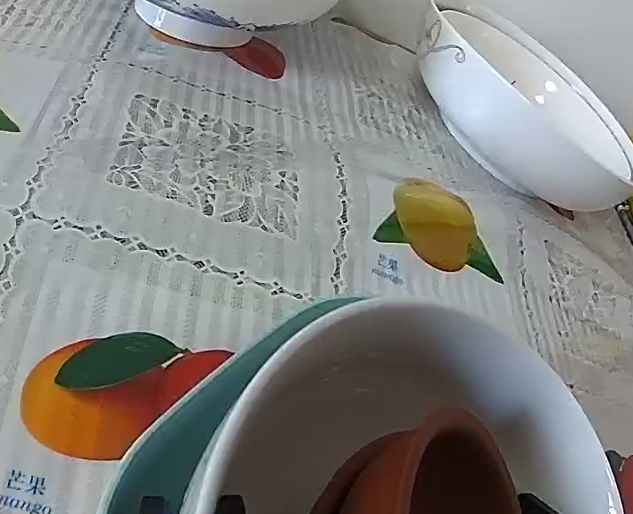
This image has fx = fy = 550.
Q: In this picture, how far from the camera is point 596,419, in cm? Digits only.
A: 26.7
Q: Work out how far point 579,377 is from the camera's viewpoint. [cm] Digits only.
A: 27.8
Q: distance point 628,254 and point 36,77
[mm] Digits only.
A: 454
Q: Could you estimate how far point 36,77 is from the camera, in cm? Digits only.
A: 22.6
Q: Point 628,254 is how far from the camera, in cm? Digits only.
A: 42.7
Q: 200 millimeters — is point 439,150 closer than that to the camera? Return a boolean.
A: False
